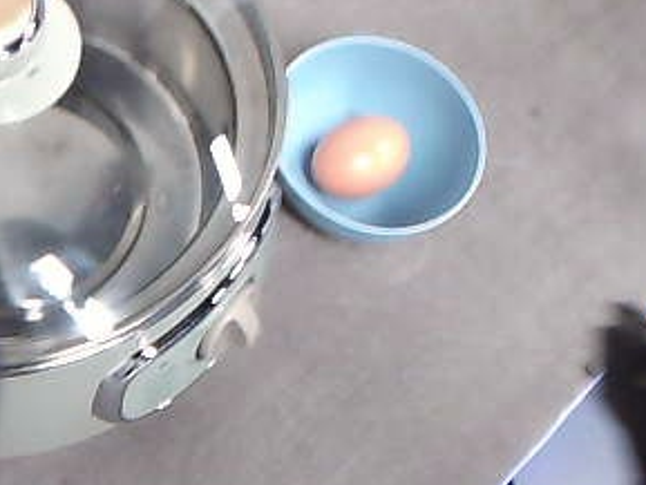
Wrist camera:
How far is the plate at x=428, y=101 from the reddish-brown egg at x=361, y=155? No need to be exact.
55mm

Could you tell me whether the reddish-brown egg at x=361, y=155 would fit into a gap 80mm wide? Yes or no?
yes

